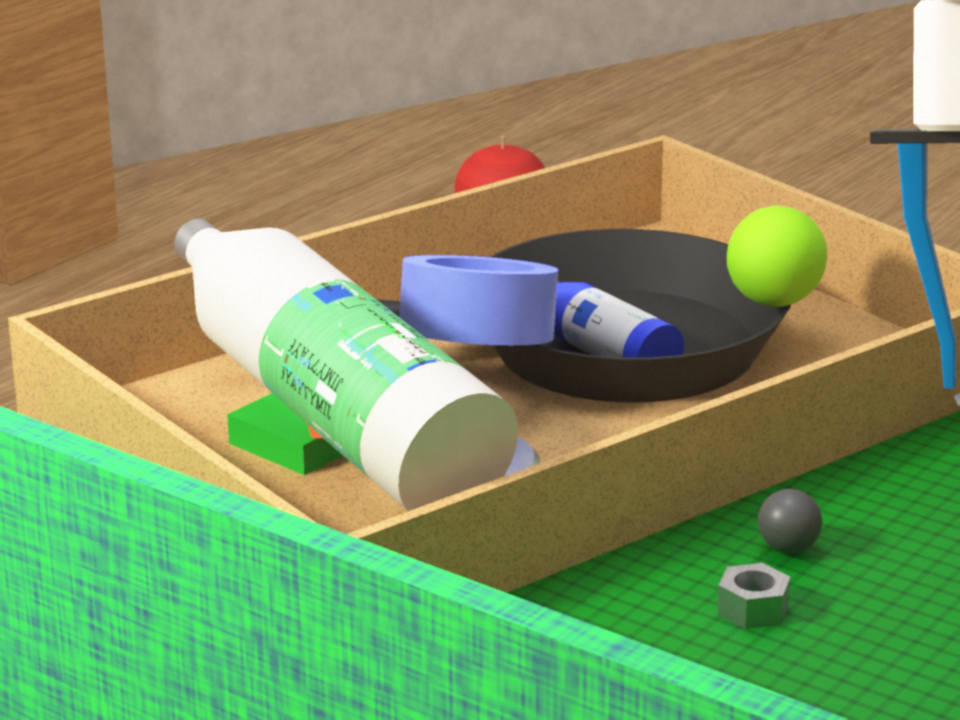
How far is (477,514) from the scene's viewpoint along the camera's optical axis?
1.367m

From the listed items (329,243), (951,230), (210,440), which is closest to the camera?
(210,440)

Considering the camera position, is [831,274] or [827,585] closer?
[827,585]

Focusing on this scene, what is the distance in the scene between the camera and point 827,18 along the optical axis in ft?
18.632

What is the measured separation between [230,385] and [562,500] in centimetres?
34.8

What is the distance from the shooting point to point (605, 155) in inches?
73.97

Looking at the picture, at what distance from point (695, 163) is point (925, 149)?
0.785 m

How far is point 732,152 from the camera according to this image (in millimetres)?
4838

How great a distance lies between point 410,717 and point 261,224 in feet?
11.174

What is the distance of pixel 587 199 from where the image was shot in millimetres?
1882

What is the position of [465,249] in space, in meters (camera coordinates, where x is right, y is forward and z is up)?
(-0.011, 1.819, 0.087)

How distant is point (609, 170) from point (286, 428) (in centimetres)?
45.7

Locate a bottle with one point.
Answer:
[611,325]

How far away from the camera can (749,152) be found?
4837mm

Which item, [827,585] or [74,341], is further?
[74,341]

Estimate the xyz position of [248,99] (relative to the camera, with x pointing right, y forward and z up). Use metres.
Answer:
(-0.488, 4.888, 0.550)

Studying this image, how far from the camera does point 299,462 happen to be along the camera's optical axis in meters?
1.535

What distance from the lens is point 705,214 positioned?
189.4cm
